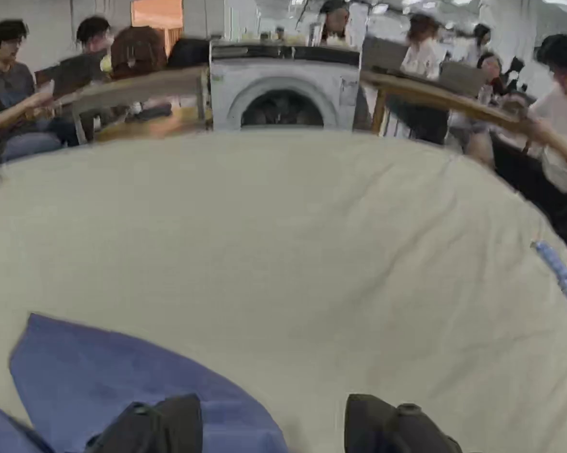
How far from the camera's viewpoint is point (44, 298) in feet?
0.73

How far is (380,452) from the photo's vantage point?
6.3 cm

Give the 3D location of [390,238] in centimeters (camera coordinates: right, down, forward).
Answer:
(13.6, 1.2, 33.3)

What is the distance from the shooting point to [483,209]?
17.30 inches

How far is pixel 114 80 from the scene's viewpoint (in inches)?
37.75

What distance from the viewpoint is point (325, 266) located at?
284mm

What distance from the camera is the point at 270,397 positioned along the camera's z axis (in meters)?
0.17

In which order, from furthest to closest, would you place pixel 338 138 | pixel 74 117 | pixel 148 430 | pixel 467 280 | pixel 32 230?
pixel 74 117 > pixel 338 138 > pixel 32 230 > pixel 467 280 > pixel 148 430

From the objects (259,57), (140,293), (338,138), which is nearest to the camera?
(140,293)

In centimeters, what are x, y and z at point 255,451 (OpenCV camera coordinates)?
(-1.7, 13.9, 13.0)

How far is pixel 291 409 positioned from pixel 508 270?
0.36m

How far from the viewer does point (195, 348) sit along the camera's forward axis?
19.8 centimetres

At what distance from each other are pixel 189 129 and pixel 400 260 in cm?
130.7

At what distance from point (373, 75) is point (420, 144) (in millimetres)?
429

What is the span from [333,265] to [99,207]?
0.37 m

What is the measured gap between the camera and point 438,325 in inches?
8.88

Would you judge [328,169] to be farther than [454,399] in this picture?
Yes

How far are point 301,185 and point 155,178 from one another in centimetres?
26.0

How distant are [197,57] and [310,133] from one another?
2.413 feet

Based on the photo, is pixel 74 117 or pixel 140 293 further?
pixel 74 117

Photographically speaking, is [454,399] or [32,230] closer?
[454,399]

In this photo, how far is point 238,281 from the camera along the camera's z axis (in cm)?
26.3

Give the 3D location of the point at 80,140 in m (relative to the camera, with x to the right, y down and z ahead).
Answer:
(-1.178, -0.572, 1.297)
